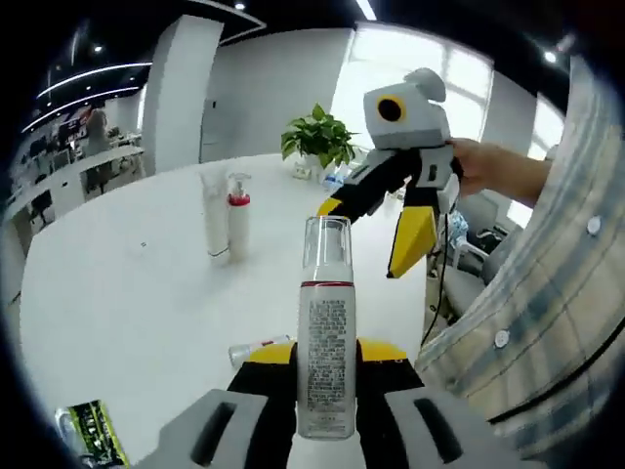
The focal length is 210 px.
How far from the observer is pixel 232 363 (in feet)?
0.685

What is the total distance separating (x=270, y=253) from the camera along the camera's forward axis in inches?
17.09

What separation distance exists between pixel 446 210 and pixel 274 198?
63.3 centimetres

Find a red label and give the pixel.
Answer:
(266, 343)

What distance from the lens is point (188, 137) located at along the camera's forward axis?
6.567 feet

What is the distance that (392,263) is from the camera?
0.374ft

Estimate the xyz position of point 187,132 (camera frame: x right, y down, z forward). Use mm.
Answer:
(-1738, -1488, 1926)

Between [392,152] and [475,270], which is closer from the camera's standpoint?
[392,152]

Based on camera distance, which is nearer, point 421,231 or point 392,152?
point 421,231

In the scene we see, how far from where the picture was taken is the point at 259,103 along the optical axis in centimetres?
225.5

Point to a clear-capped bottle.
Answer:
[325,332]

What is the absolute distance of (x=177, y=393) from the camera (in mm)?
156

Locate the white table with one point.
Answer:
[126,292]

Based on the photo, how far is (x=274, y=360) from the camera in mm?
83

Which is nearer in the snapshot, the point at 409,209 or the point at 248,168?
the point at 409,209

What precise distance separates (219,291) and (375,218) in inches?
23.74

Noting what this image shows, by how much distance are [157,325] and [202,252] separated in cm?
19.5

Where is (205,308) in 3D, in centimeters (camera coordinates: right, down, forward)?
(-18.3, 9.5, 27.9)

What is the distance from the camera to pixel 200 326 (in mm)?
249

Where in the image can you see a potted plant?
[318, 138]

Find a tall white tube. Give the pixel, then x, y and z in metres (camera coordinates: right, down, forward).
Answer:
[215,217], at (-0.174, -0.050, 0.303)

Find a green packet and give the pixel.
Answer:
[92, 432]

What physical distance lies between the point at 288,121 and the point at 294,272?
2.549m
